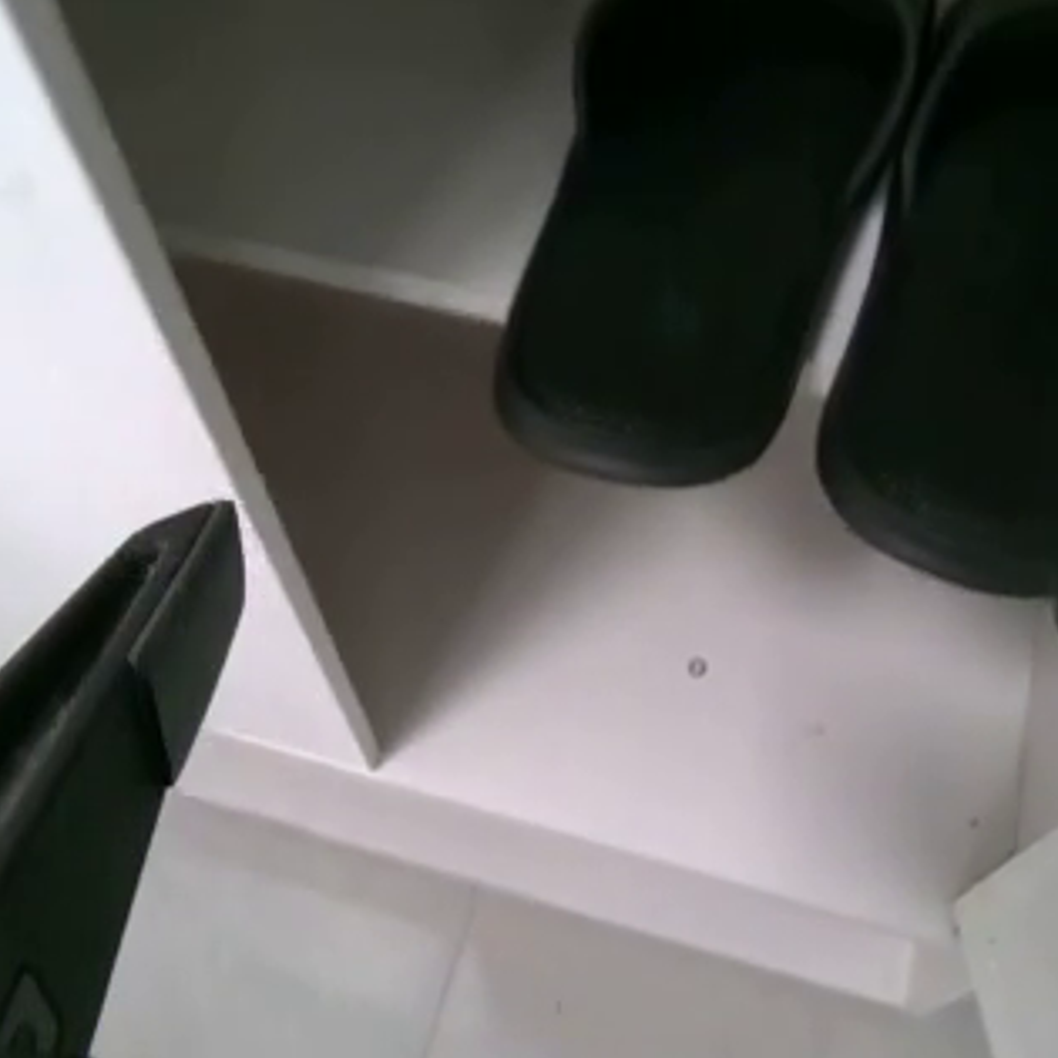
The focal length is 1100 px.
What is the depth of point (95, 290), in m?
0.191
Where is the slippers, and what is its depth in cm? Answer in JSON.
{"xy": [707, 230], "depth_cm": 23.5}
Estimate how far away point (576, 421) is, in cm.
22.2
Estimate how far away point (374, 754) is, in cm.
41.3
